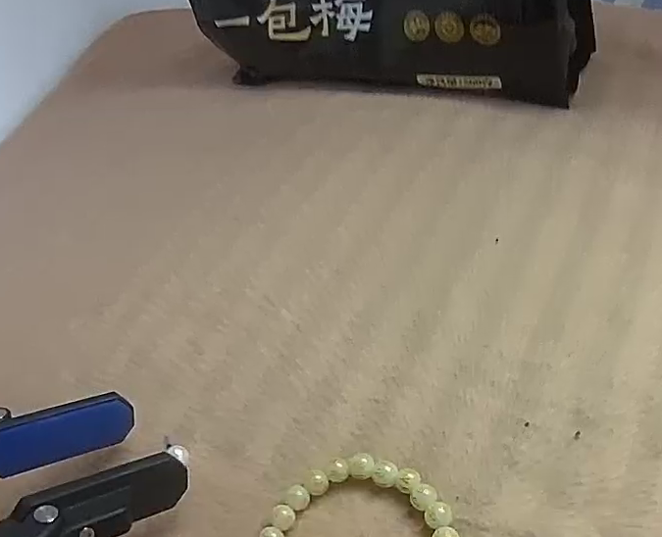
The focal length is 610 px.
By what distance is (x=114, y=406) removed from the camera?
19.5cm

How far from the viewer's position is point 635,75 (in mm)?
302

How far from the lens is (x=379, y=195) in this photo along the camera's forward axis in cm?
26.9

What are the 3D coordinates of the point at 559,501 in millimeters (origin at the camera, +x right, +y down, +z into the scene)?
(63, 64, 150)

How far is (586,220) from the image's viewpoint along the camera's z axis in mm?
226

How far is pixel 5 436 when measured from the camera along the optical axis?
16.9cm

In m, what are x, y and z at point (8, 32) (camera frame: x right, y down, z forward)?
(-0.302, -0.234, 0.475)

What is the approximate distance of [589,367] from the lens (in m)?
0.178

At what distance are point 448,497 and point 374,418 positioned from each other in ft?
0.121

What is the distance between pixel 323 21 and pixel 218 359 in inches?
8.30

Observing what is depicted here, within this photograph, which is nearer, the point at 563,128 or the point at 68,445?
the point at 68,445

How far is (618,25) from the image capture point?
1.145 ft

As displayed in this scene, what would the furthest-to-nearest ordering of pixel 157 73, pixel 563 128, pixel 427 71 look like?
pixel 157 73 > pixel 427 71 > pixel 563 128

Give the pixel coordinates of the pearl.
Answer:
[179,456]

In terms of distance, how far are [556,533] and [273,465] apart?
0.091m

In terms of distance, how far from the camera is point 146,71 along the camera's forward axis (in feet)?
1.570

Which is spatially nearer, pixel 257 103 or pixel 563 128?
pixel 563 128

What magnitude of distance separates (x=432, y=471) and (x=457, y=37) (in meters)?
0.221
